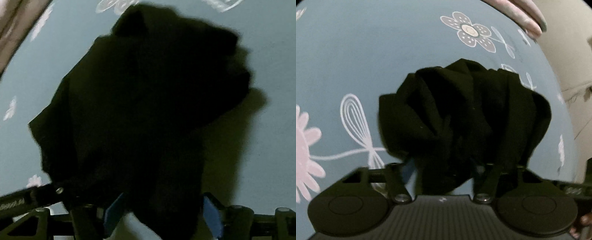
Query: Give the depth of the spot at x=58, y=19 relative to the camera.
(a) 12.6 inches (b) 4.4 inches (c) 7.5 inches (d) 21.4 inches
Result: (d) 21.4 inches
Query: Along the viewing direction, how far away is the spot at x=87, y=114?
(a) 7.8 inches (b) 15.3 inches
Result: (a) 7.8 inches
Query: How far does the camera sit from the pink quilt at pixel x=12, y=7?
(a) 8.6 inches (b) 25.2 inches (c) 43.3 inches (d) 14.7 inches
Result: (b) 25.2 inches
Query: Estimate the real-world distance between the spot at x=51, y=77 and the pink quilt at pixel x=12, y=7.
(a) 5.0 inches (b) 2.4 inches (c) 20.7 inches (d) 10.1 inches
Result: (c) 20.7 inches
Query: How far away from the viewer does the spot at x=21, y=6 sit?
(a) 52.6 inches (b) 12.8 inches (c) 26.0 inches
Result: (c) 26.0 inches
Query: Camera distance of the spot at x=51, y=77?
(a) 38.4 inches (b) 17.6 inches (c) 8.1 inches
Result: (b) 17.6 inches
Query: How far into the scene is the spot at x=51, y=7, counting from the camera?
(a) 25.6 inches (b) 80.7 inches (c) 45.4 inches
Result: (a) 25.6 inches
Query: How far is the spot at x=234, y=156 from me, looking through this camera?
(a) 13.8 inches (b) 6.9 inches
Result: (b) 6.9 inches
